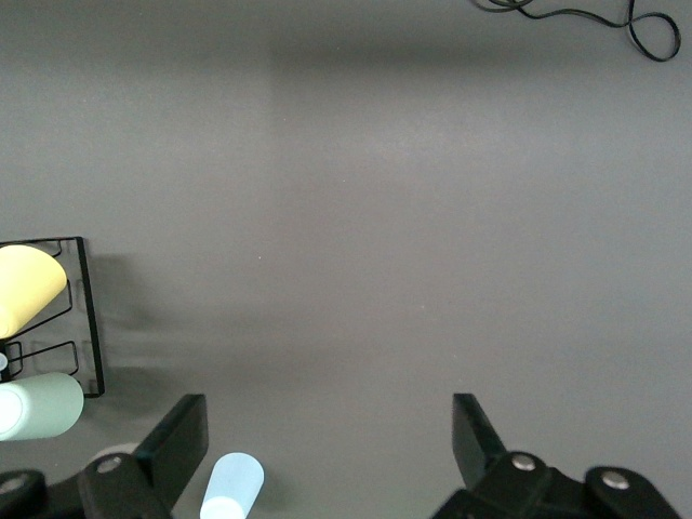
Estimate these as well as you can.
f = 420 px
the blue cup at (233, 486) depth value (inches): 21.7
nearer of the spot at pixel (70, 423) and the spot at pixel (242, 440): spot at pixel (70, 423)
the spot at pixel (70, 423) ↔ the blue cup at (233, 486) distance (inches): 8.5
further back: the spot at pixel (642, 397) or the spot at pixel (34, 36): spot at pixel (642, 397)
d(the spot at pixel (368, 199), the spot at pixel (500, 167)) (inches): 7.0
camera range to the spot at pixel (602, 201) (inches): 22.0
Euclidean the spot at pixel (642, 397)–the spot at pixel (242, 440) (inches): 23.1
